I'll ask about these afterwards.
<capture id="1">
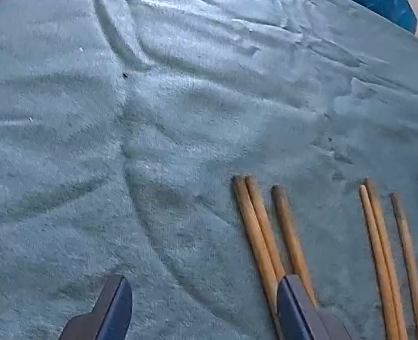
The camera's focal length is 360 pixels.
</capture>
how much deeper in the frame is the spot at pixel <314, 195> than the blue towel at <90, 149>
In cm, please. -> Relative to the blue towel at <90, 149>, the spot at pixel <314, 195> is further back by 4.0 centimetres.
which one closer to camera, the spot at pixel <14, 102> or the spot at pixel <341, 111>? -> For the spot at pixel <14, 102> versus the spot at pixel <341, 111>, closer to the camera is the spot at pixel <14, 102>.
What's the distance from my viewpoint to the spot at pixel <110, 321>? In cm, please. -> Seen from the camera, the spot at pixel <110, 321> lies at a depth of 9.0 centimetres.
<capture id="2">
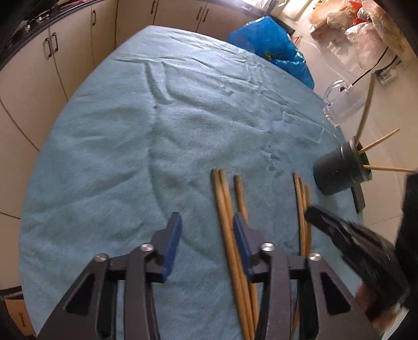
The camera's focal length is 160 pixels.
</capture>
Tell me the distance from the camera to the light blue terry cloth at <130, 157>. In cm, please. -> From the lens, the light blue terry cloth at <130, 157> is about 15.3 centimetres away.
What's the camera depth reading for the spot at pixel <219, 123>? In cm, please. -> Seen from the camera, the spot at pixel <219, 123> lies at a depth of 21.0 centimetres.
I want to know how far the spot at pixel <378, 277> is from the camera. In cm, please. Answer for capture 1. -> The image puts the spot at pixel <378, 277> at a depth of 22.6 centimetres.
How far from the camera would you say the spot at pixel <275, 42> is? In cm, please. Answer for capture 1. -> The spot at pixel <275, 42> has a depth from the camera of 34.8 centimetres.
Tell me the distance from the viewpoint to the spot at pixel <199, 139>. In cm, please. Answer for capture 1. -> The image puts the spot at pixel <199, 139> at a depth of 24.0 centimetres.
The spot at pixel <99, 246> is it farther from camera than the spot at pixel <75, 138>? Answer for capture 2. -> no
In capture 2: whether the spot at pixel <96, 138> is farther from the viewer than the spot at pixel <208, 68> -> no
